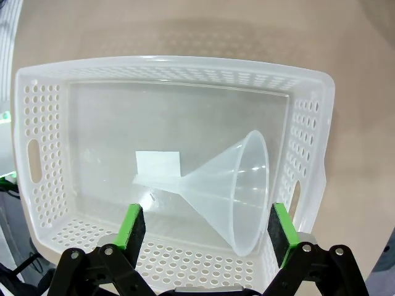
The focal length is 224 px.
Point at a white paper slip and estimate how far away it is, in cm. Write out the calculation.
Location: (158, 165)
Edge pixels: (158, 151), (158, 176)
Span in pixels = 176 - 151 = 25 px
Physical span: about 2.8 cm
Depth = focal length * physical span / span in pixels = 224 * 2.8 / 25 = 25.1 cm
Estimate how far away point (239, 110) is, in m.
0.211
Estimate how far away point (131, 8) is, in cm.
20.6
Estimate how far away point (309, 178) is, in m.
0.144
